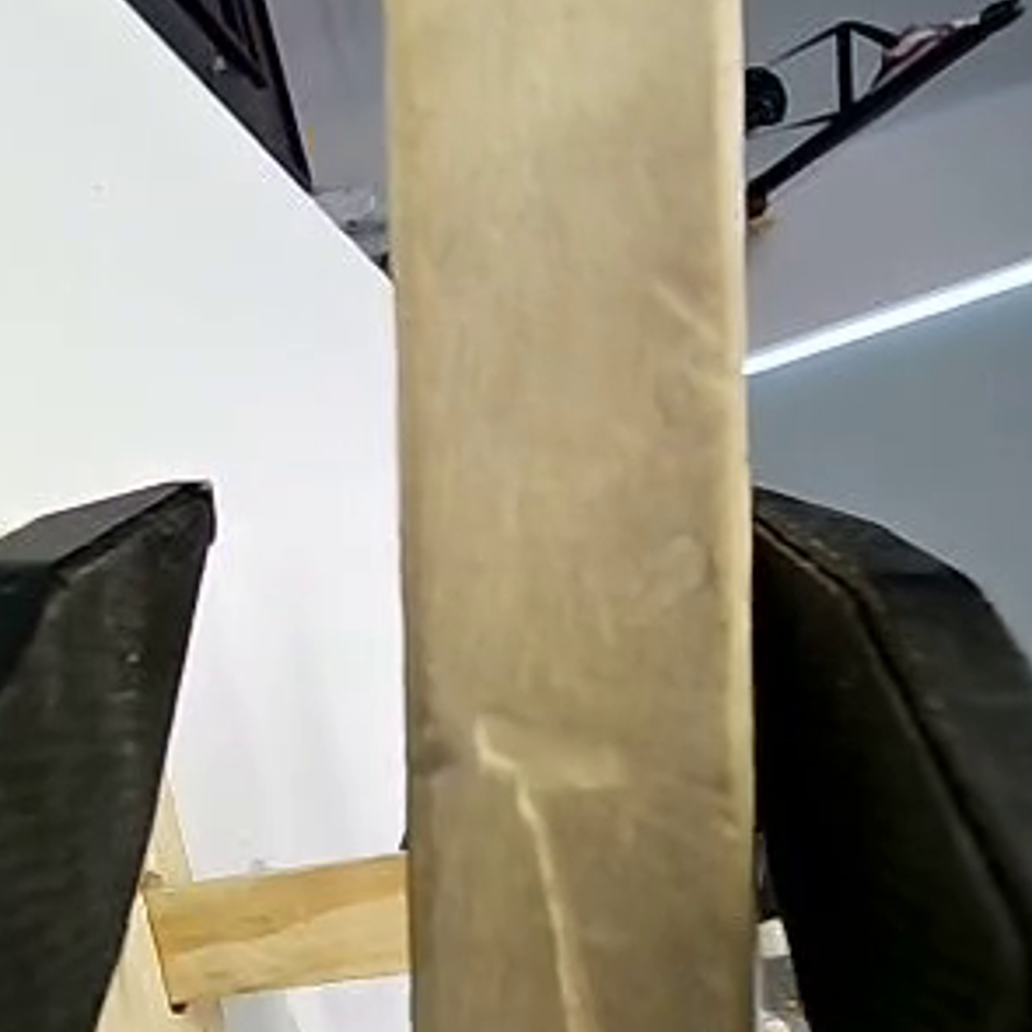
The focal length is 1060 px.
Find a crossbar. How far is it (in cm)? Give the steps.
Position in the image: (281, 921)
Endpoints: (273, 871), (291, 989)
Size in pixels = sqrt((291 - 273)^2 + (989 - 871)^2) = 119 px
Actual size: about 2.8 cm
Distance = focal length * actual size / size in pixels = 1060 * 2.8 / 119 = 24.9 cm
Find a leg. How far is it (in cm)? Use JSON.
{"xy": [571, 390], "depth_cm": 7.1}
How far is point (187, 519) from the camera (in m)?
0.093
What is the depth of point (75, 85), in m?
0.416
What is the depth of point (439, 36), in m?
0.075
